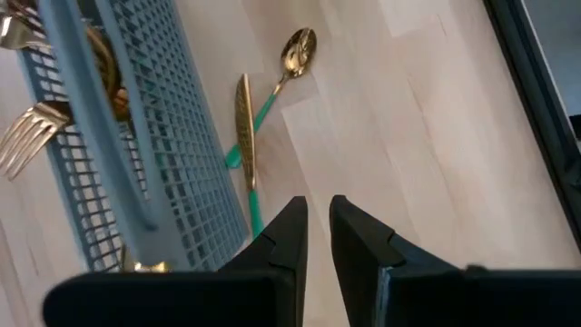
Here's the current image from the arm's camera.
Euclidean distance to the thin green handle at (264, 110) from fingertips = 241 mm
